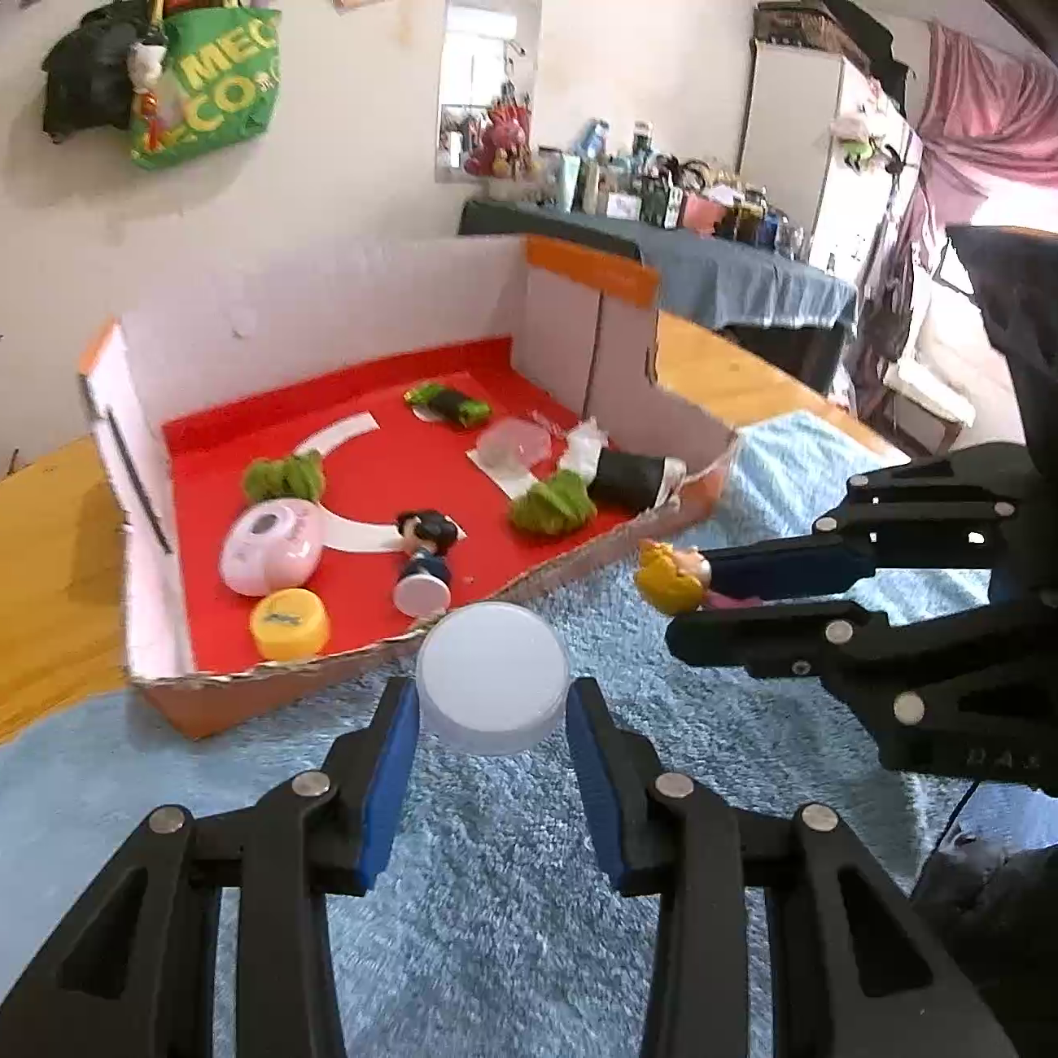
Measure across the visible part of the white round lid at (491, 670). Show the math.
True size ≈ 4.1 cm
Opposite edges: (481, 602), (505, 755)
Size in the image = √((505 − 481)² + (755 − 602)²) = 155 px
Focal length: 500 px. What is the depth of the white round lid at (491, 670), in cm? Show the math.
Distance from the camera = focal length × true size / size in the image = 500 × 4.1 / 155 = 13.2 cm
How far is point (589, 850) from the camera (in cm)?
14.5
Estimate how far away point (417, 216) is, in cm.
110.3
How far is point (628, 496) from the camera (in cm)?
25.0
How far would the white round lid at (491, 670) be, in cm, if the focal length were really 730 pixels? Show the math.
Distance from the camera = focal length × true size / size in the image = 730 × 4.1 / 155 = 19.3 cm
